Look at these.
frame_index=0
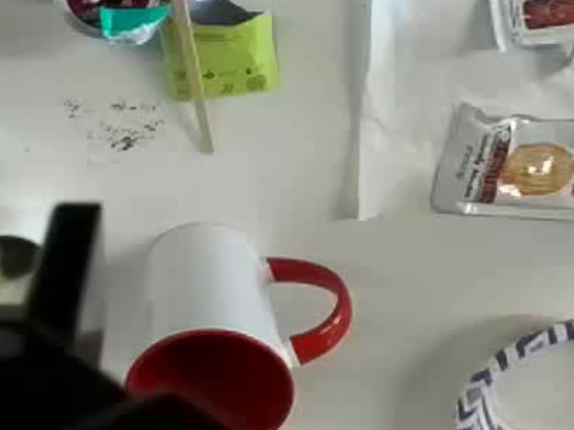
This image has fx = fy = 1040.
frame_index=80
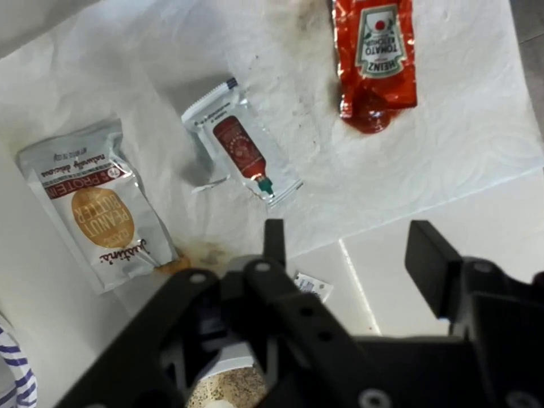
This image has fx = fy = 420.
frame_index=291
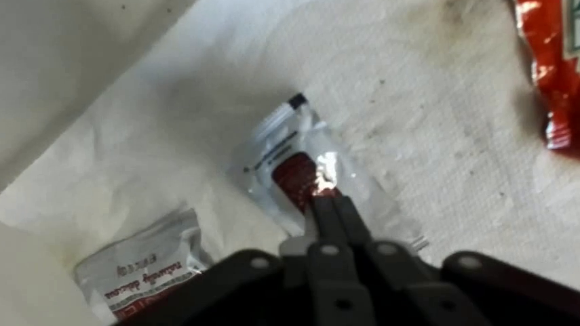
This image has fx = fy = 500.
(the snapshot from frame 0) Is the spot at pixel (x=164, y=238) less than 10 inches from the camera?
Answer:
No.
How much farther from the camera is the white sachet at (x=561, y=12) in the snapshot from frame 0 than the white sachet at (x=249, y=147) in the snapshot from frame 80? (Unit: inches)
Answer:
12.6 inches.
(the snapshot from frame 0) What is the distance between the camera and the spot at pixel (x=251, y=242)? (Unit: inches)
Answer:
24.9 inches.
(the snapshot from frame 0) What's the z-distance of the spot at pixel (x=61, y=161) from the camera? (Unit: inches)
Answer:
23.1 inches.
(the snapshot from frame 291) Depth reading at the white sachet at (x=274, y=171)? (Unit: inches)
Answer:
7.2 inches.
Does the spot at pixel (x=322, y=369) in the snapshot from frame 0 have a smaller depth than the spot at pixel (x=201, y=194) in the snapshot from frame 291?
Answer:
No.
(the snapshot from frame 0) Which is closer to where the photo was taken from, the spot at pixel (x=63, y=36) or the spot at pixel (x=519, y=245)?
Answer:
The spot at pixel (x=63, y=36).
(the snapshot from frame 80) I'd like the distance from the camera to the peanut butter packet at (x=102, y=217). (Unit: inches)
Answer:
10.1 inches.
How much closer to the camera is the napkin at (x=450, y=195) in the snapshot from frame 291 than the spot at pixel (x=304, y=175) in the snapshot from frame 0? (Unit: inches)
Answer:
16.8 inches.
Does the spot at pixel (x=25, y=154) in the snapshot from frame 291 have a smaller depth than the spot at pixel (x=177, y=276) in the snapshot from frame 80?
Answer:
No.
